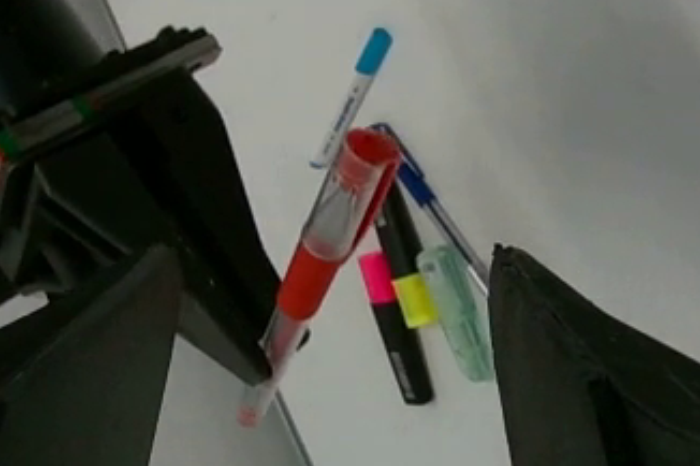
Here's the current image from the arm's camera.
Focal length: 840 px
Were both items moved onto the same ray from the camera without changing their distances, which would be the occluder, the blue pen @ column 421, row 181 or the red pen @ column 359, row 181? The red pen.
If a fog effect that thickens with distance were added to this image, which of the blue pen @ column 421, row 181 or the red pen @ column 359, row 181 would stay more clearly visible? The red pen.
